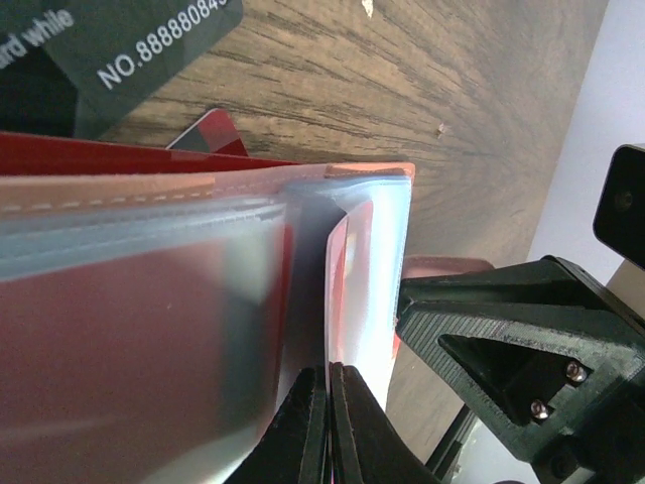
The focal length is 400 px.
real distance point 395,223 to point 79,416 ... 0.106 metres
real distance point 436,454 to point 590,207 ... 0.414 metres
real distance point 473,93 to point 325,411 ... 0.169 metres
proximity winner point 590,207 vs point 325,411 ... point 325,411
point 436,454 z distance from camera ... 0.438 metres
distance from camera to point 79,416 ... 0.062 metres
